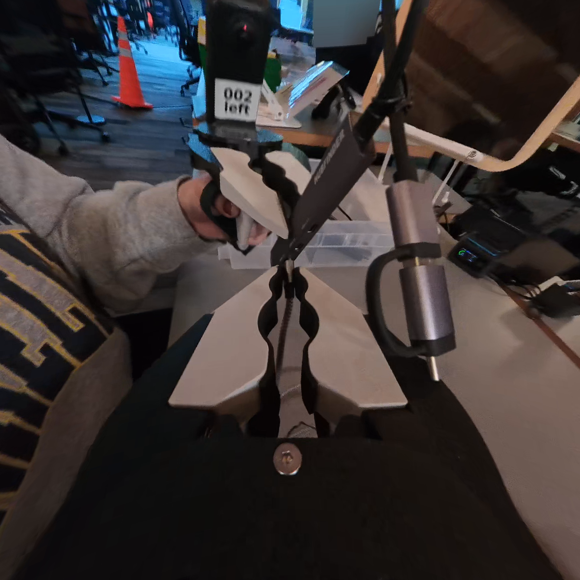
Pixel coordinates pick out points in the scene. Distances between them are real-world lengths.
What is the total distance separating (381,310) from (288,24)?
17.683ft

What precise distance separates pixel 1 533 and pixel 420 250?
1.021 feet

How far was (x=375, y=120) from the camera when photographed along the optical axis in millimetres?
80

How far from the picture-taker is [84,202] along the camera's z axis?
27.8 centimetres

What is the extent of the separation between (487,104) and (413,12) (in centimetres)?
52.7

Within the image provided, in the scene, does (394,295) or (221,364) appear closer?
(221,364)

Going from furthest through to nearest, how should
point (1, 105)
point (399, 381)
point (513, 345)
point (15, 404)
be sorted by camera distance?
point (1, 105)
point (513, 345)
point (15, 404)
point (399, 381)

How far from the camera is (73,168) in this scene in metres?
1.797

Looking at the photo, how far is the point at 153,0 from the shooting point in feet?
13.630

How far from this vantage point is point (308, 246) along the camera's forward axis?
0.377m

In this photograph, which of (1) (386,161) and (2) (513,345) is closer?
(2) (513,345)

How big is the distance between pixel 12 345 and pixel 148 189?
18.8 cm

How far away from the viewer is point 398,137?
83 mm

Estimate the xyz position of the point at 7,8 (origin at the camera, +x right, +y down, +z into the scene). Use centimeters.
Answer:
(-162.0, -161.1, 139.3)

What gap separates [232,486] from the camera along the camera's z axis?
0.046m

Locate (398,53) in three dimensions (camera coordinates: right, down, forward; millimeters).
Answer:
(30, -66, 68)

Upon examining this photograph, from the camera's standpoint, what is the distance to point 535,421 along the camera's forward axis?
299mm
